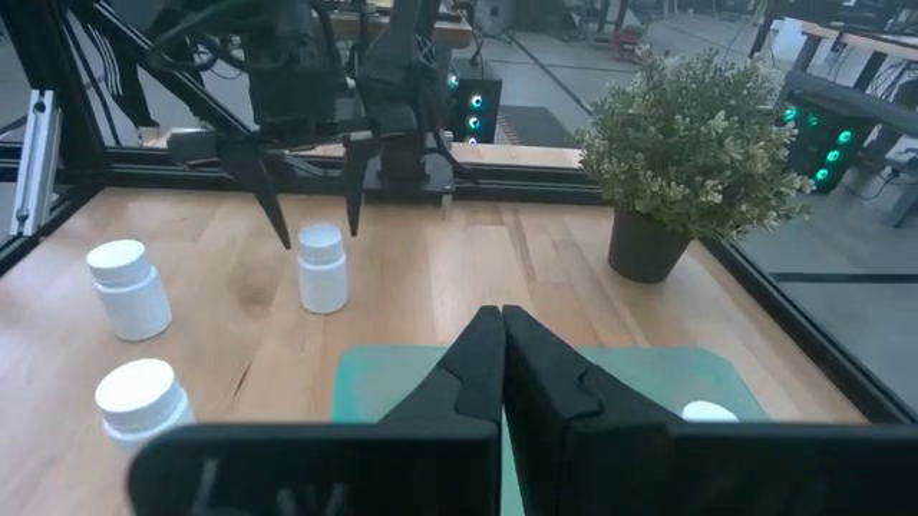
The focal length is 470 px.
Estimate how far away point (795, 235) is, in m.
2.521
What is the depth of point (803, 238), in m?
2.500
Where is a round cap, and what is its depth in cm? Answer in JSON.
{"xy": [138, 392], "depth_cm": 24.2}
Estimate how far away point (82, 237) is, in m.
0.458
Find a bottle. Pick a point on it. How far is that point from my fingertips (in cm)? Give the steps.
Where the fingertips would meet: pixel (503, 338), depth ≈ 10.9 cm
Bottle: pixel (129, 285), depth ≈ 33.2 cm
Ahead = object depth − fingertip depth = 33.2 − 10.9 = 22.3 cm
Right of the fingertips ≈ -24.5 cm
Down from the fingertips ≈ 0.1 cm
Total distance = √(ahead² + right² + down²) = √(22.3² + (-24.5)² + 0.1²) = 33.1 cm
